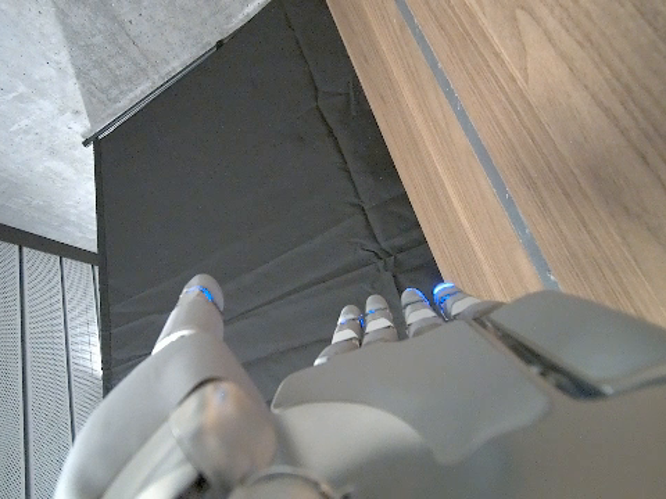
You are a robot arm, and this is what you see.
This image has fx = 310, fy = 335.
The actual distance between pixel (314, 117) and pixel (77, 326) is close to 1602mm.
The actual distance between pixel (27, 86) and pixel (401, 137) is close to 1078mm.
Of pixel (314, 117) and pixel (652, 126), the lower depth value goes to pixel (652, 126).
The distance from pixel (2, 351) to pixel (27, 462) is 424mm.
